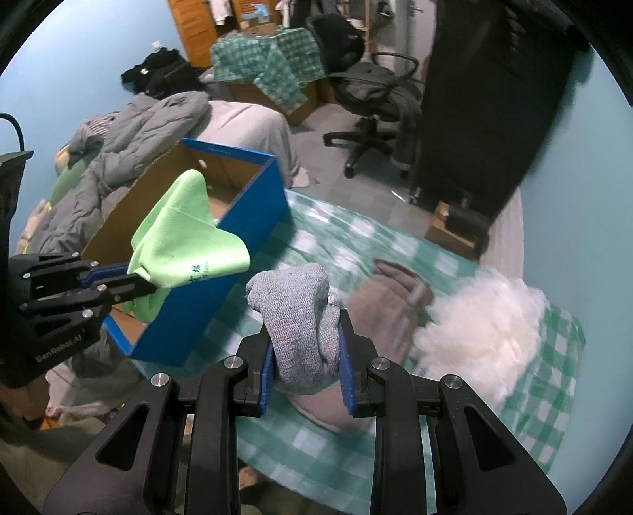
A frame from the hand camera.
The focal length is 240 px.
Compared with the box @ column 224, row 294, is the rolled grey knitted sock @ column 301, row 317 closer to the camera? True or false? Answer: True.
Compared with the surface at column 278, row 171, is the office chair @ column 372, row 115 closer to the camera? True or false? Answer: False.
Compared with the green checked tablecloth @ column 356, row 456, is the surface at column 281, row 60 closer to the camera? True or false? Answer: False.
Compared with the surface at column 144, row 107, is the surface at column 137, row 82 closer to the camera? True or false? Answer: False.
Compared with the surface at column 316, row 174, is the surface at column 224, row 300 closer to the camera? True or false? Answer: True.
